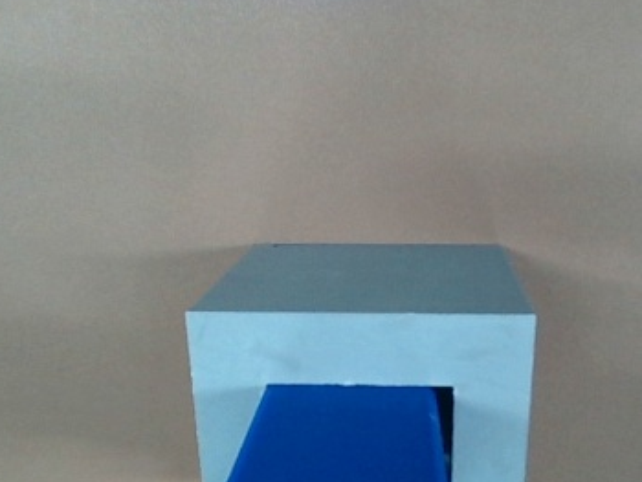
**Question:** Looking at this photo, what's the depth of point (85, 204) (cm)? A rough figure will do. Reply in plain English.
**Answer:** Point (85, 204) has a depth from the camera of 27 centimetres.

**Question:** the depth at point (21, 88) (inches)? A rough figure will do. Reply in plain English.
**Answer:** The range from the camera to point (21, 88) is 10 inches.

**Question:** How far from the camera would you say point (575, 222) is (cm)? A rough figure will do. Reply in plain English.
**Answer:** Point (575, 222) sits 25 centimetres from the camera.

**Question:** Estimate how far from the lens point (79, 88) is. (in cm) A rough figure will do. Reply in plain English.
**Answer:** In camera coordinates, point (79, 88) has a depth of 26 centimetres.

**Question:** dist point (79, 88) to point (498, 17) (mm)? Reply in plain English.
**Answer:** The vector from point (79, 88) to point (498, 17) has a length of 143 millimetres.

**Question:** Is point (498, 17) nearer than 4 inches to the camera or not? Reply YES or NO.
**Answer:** NO

